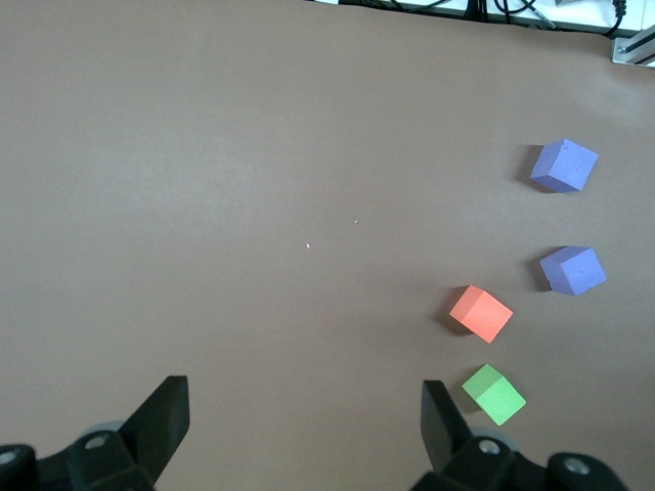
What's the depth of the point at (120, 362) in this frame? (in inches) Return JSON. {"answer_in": 26.4}
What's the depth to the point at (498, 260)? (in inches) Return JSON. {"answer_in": 26.8}
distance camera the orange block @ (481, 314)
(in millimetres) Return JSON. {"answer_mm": 624}
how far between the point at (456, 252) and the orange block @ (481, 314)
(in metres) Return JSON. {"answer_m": 0.114}
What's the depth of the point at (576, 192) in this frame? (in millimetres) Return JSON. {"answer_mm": 678}
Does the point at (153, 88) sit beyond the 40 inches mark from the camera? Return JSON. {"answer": false}
